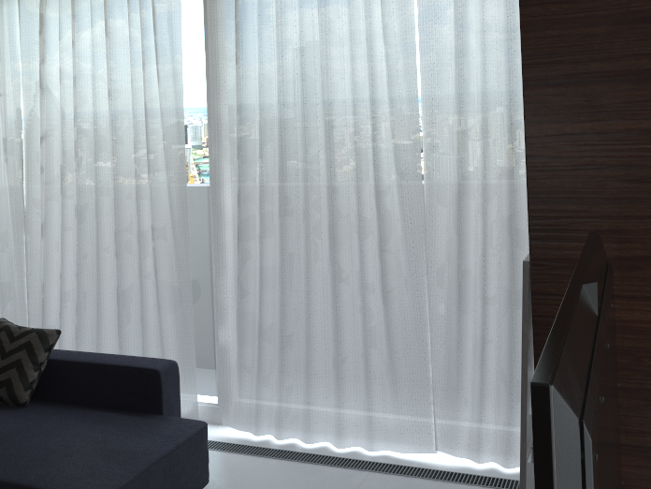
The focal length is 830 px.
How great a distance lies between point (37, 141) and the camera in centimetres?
474

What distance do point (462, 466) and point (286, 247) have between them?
129 centimetres

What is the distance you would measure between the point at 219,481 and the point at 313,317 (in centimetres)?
87

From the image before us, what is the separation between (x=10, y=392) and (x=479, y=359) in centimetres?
217

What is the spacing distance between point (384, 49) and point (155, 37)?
51.1 inches

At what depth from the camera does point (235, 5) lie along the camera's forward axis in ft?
13.4

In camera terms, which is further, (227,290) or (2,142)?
(2,142)

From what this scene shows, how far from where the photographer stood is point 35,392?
4.11 metres

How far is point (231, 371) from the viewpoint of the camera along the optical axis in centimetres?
442

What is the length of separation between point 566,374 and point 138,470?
2614 mm

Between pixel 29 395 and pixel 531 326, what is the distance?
257 cm

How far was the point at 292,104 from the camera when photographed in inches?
161

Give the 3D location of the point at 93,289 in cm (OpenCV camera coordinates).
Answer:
(-133, 26, 473)

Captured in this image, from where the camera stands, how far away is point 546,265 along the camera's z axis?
2.13 metres

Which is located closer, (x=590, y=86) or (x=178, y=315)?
(x=590, y=86)

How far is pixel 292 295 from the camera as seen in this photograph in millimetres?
4227

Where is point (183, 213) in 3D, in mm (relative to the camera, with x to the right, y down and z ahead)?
(-764, -166, 4440)

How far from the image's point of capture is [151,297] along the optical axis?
460 cm

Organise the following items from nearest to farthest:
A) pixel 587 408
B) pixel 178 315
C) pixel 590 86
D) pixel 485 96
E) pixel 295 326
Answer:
pixel 587 408 → pixel 590 86 → pixel 485 96 → pixel 295 326 → pixel 178 315

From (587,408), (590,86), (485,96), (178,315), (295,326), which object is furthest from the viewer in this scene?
(178,315)

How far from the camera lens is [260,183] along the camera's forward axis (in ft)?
13.8

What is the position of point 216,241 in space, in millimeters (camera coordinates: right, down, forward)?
(-569, -16, 4330)

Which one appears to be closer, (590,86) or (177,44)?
(590,86)
